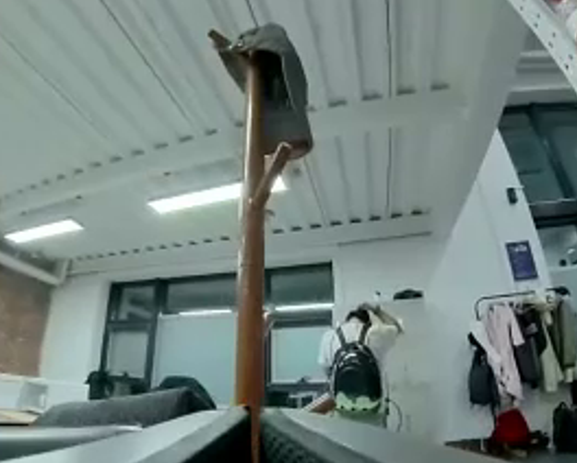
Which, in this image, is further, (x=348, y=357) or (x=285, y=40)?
(x=348, y=357)

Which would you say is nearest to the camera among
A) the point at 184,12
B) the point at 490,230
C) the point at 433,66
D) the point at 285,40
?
the point at 285,40

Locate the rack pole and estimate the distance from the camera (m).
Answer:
(254,317), 0.356 m

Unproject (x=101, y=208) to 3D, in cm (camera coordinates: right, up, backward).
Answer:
(-209.1, 27.4, -336.3)

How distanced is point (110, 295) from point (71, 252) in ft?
3.01

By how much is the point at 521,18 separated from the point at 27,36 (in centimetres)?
281.5

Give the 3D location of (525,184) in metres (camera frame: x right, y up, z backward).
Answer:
(3.170, 0.644, -3.966)

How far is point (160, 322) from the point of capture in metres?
4.34

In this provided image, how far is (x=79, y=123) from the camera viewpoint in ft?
7.34

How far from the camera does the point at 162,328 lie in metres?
4.29

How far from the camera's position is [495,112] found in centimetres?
200.0

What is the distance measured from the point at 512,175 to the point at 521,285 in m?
1.42

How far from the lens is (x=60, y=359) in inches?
162.42

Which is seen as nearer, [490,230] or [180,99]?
[180,99]

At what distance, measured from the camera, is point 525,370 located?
2658mm

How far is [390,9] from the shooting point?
1.64 metres

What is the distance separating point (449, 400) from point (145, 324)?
395.9 centimetres

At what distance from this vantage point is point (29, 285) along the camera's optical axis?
4355 millimetres
